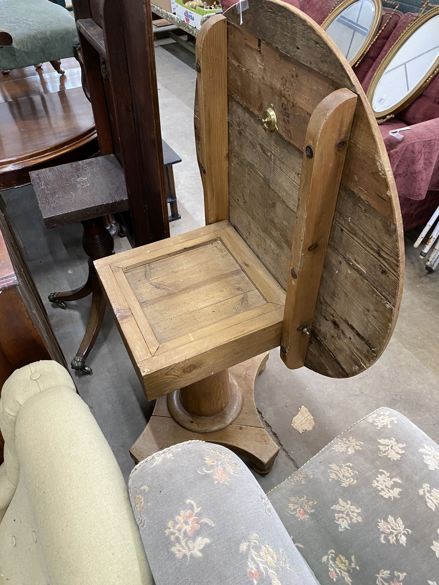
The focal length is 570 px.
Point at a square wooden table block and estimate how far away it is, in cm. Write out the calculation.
Pixel: (191, 305)
Edge pixels: (116, 314), (284, 295)
Size in pixels = √((284 − 116)² + (314 − 295)²) = 169 px
True size ≈ 41.0 cm
Depth = focal length × true size / size in pixels = 570 × 41.0 / 169 = 138.3 cm
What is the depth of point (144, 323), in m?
1.324
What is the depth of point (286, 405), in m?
1.988
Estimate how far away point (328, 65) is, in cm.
102.6
